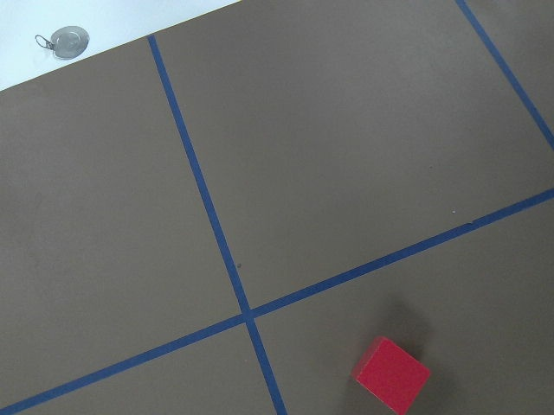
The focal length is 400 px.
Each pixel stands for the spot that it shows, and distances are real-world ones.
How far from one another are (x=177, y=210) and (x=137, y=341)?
0.154 meters

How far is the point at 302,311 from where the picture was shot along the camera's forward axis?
0.438m

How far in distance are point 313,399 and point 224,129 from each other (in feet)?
1.075

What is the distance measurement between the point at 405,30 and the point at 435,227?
10.41 inches

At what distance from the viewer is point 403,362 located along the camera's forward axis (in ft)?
1.218

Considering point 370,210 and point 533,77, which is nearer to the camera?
point 370,210

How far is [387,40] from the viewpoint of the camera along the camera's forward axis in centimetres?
52.2

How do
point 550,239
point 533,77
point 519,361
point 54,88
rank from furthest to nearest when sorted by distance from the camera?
point 54,88, point 533,77, point 550,239, point 519,361

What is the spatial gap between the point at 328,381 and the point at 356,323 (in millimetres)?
66

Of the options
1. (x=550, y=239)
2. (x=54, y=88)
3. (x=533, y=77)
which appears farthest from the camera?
(x=54, y=88)

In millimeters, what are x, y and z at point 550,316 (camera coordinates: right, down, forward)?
(285, 113, 417)

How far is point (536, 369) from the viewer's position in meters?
0.405

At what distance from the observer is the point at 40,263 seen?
0.474 metres

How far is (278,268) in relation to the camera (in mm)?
453

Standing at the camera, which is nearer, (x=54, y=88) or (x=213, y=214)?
(x=213, y=214)

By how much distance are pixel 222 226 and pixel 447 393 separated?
11.66 inches

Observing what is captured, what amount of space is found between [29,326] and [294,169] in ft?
1.158

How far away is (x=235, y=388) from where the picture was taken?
1.383ft

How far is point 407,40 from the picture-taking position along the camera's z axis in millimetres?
519

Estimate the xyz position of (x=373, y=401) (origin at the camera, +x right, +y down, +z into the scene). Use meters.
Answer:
(0.098, 0.196, 0.409)

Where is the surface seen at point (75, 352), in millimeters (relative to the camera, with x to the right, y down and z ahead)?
(-223, 158, 443)

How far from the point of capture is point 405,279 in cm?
43.9

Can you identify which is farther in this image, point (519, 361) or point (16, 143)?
point (16, 143)
